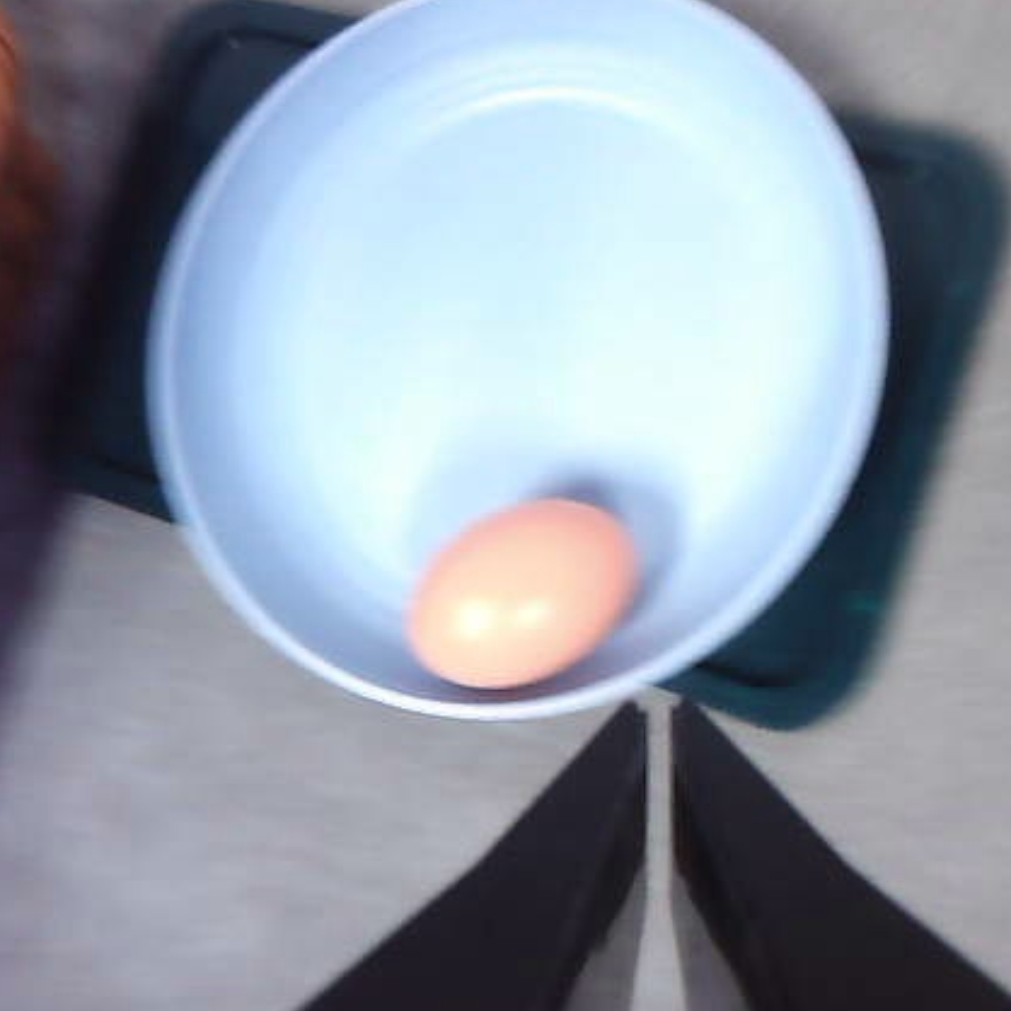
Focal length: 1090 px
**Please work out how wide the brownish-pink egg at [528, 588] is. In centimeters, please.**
4.1 cm

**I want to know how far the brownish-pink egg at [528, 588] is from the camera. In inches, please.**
10.3 in

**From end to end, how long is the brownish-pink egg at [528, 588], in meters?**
0.060 m

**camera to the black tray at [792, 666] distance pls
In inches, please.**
11.3 in

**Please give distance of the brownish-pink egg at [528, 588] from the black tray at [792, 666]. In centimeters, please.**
7.5 cm

